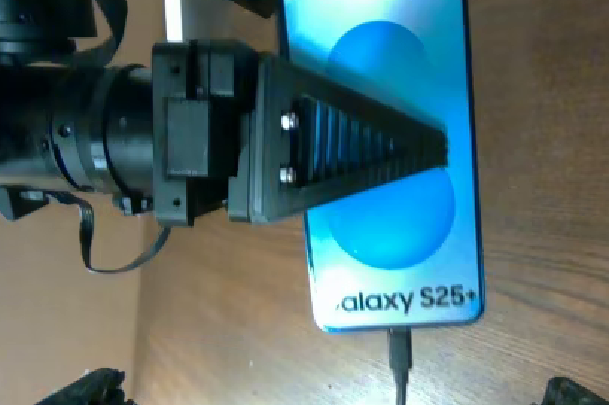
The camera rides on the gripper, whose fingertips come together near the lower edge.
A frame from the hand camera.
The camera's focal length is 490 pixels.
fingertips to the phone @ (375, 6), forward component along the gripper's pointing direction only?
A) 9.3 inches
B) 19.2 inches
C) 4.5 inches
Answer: C
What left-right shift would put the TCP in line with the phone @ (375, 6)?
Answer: Right: 0.5 inches.
